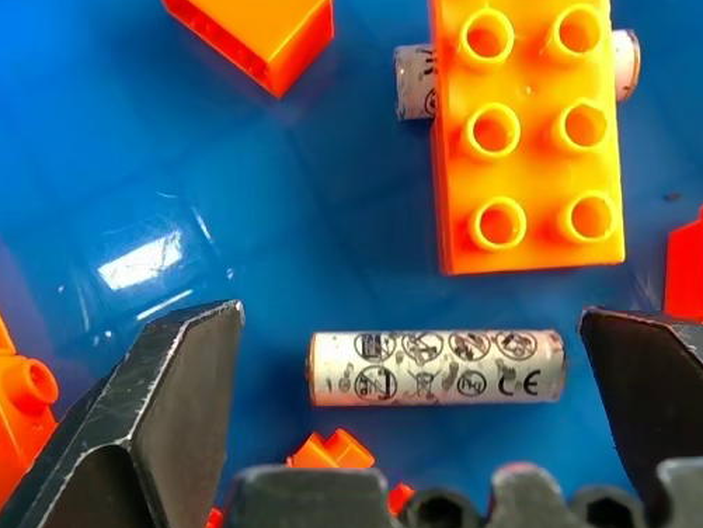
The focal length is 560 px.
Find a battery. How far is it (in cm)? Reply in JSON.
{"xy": [437, 367], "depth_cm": 9.8}
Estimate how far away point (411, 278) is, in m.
0.11
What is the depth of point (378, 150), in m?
0.11
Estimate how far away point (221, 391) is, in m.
0.09
